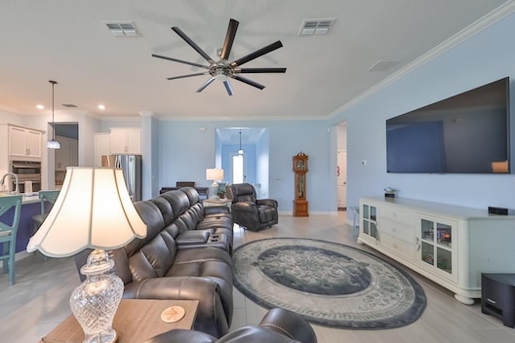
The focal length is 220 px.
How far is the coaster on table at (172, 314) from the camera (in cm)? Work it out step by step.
Edge pixels: (160, 316), (185, 312)
Physical size ≈ 11.0 cm
Size in pixels = √((185 − 160)² + (316 − 312)²) = 25 px
Distance = focal length × physical size / size in pixels = 220 × 11.0 / 25 = 96.8 cm
